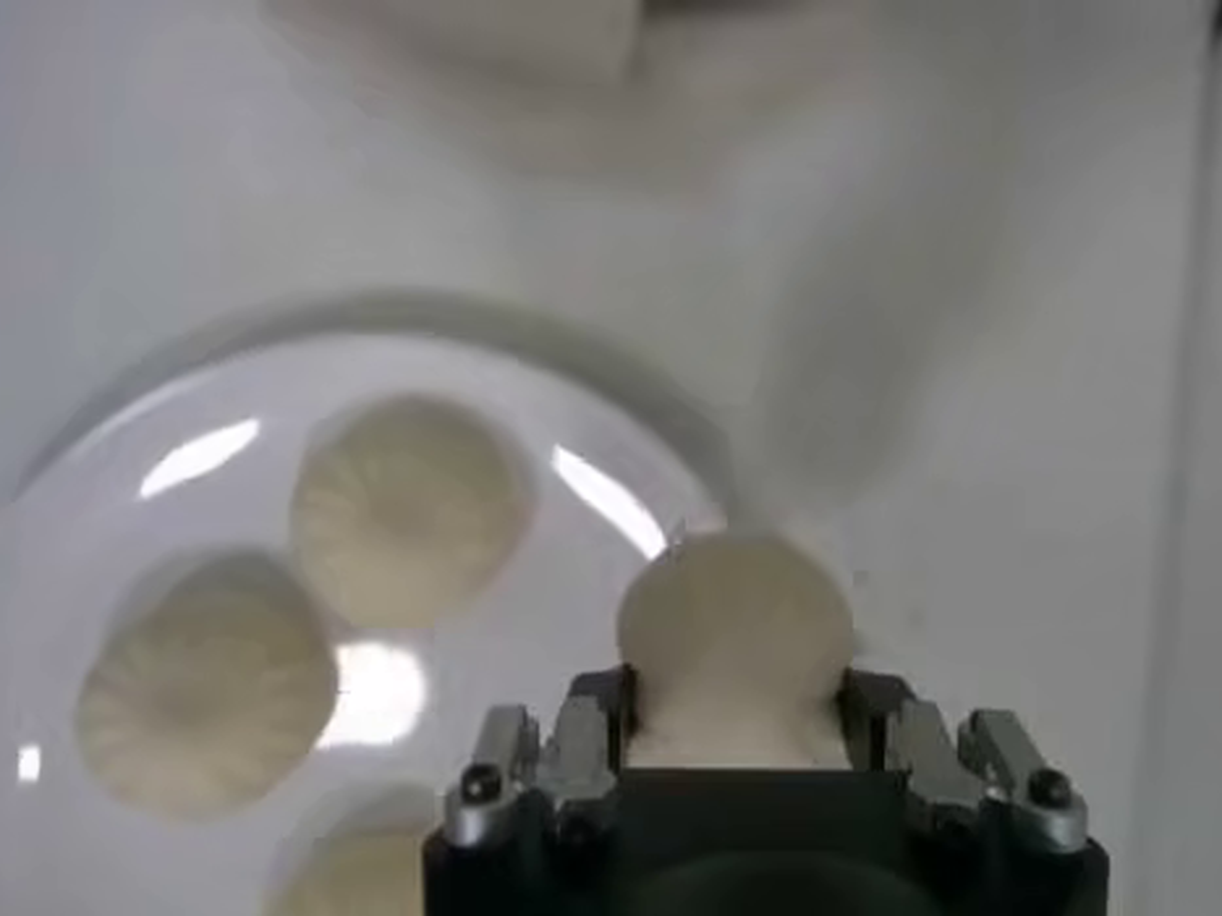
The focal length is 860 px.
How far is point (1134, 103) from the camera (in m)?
0.480
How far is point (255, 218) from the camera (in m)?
0.385
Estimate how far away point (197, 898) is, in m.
0.366
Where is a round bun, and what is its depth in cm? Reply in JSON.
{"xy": [409, 506], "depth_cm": 38.5}
